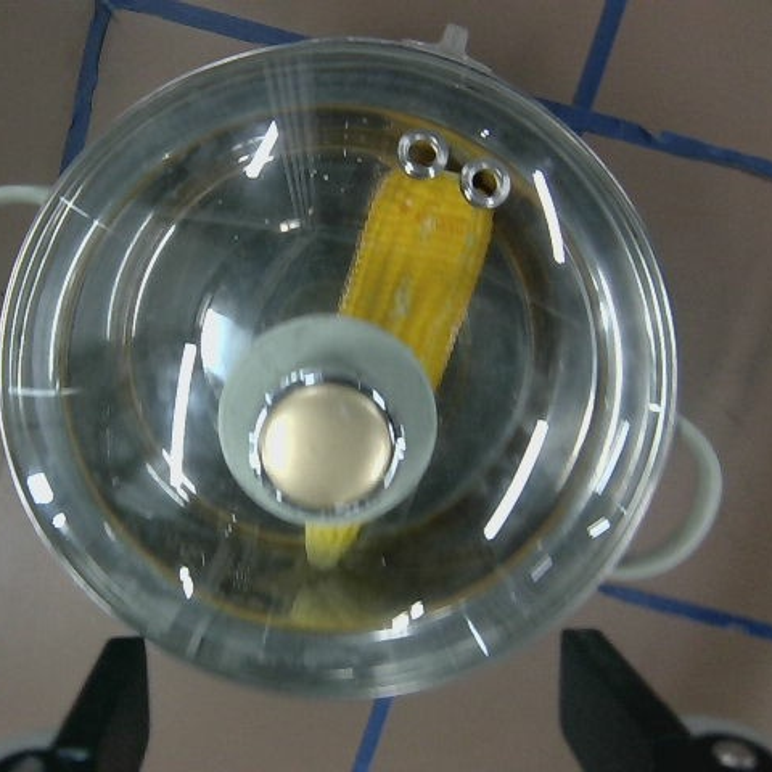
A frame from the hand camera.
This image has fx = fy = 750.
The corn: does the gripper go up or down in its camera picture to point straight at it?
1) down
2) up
2)

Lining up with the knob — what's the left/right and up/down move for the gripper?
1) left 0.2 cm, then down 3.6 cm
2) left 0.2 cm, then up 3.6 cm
2)

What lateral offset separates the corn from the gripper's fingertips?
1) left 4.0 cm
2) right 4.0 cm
2)

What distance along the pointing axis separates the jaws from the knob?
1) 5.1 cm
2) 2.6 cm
1)

